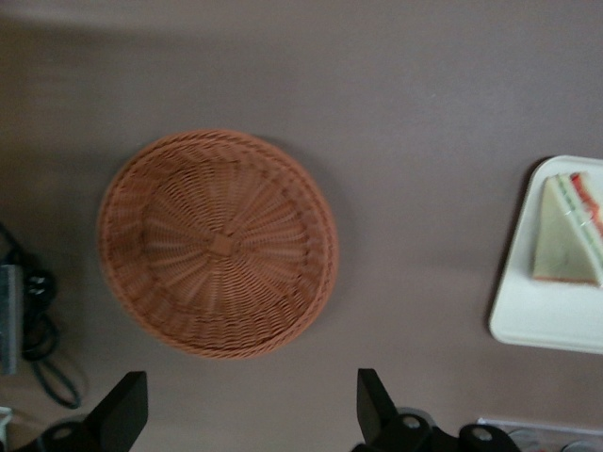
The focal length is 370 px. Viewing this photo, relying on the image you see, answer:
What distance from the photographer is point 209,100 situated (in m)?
0.446

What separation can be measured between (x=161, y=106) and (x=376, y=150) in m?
0.271

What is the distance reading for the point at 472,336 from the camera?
52.3 cm

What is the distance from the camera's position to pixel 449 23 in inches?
16.58

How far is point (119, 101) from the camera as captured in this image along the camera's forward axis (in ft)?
1.467

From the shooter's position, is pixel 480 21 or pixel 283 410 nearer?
pixel 480 21

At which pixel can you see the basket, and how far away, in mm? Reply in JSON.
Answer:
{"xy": [218, 243], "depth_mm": 472}

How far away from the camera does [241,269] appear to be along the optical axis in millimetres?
481

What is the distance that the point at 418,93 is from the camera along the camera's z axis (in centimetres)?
44.1

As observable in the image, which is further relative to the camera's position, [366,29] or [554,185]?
[554,185]

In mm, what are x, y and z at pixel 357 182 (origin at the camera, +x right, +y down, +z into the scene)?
(69, -62, 469)

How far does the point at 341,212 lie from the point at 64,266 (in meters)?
0.384

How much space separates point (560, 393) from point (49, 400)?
77.0 centimetres

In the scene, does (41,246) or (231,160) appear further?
(41,246)

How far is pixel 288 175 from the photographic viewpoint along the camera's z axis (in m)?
0.424

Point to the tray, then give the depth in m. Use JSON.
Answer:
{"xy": [546, 315], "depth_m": 0.513}

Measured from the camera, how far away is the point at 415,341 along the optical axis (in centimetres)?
52.6

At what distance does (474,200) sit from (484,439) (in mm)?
430

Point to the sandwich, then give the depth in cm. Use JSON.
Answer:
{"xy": [566, 231], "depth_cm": 47.3}

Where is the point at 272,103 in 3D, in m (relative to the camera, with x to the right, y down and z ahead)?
(-0.038, -0.156, 0.446)
